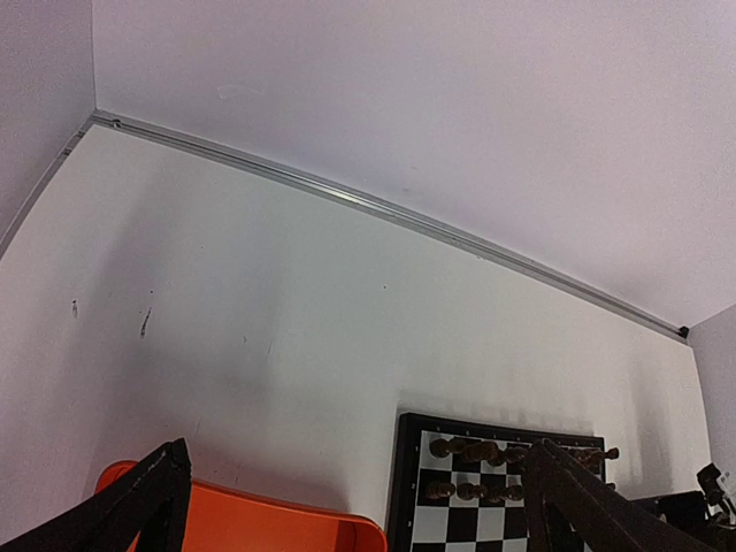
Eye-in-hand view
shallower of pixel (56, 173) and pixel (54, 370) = pixel (54, 370)
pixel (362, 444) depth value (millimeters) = 297
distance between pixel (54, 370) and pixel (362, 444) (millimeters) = 252
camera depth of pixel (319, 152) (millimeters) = 414
